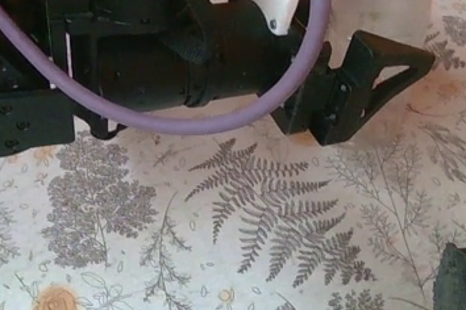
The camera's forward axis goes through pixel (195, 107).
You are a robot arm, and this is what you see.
> Please provide the x, y, z coordinates, in millimeters, of the labelled bottle in a frame centered at the closed fingertips of the gripper and aligned with the camera (x right, y down, z forward).
[110, -95, 207]
